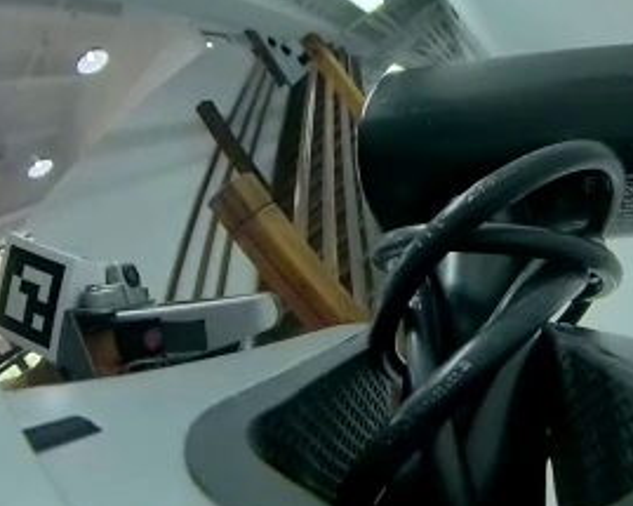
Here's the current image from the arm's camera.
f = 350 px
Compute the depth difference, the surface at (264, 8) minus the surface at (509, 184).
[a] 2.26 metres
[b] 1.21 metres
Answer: [a] 2.26 metres
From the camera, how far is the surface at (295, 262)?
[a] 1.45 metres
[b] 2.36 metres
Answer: [a] 1.45 metres
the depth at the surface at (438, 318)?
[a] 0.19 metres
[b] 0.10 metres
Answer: [b] 0.10 metres
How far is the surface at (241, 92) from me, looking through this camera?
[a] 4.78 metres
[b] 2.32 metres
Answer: [a] 4.78 metres
